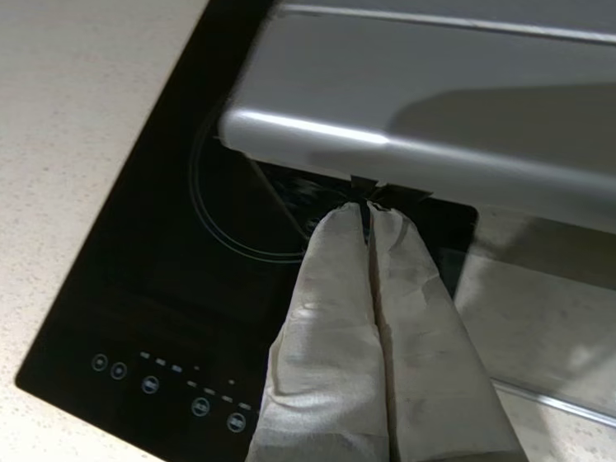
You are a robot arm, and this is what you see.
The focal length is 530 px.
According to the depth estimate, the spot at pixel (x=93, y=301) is 421 millimetres from the camera.
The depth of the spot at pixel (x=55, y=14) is 574 millimetres.
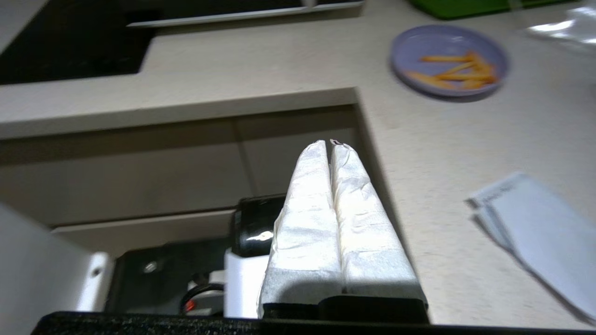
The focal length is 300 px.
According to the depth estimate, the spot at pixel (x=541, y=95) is 469 millimetres from the camera.
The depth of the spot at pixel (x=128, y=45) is 625 millimetres.
